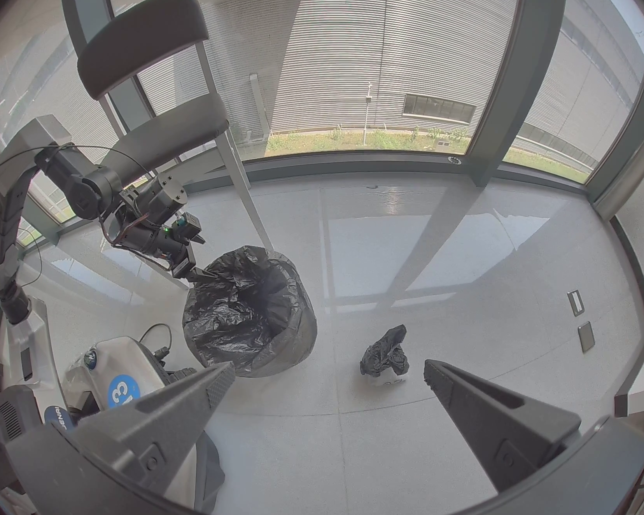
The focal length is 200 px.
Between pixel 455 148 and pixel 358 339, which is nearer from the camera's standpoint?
pixel 358 339

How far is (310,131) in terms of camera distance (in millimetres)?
792

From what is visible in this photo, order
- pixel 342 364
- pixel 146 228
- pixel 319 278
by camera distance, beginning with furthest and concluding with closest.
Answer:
pixel 319 278
pixel 342 364
pixel 146 228

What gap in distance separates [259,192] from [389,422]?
940mm

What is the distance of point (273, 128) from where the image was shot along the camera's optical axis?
766mm

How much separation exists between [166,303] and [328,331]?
57.7 cm

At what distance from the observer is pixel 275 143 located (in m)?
0.824

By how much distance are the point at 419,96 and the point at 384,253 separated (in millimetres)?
675

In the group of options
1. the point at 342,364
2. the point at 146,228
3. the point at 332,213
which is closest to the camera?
the point at 146,228

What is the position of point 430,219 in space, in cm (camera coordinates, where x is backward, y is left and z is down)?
(-72.4, -42.6, -15.3)

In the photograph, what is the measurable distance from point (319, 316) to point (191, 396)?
1.740 feet

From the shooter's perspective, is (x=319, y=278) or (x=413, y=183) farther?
(x=413, y=183)

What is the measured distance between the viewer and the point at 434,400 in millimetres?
415

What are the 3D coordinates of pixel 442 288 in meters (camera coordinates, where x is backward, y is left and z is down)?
(-0.582, -0.387, 0.097)

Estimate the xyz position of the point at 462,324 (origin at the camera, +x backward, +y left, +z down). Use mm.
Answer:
(-519, -430, 202)

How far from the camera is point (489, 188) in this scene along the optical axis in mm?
814

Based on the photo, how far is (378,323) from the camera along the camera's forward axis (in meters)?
0.544

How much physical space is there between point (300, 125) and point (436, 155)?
0.661m

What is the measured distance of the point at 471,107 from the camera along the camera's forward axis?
63.8 centimetres

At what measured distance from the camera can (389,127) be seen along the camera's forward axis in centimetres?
77.8

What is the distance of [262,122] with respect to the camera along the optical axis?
0.737 metres

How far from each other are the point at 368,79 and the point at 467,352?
0.997m

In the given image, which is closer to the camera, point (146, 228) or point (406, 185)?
point (146, 228)
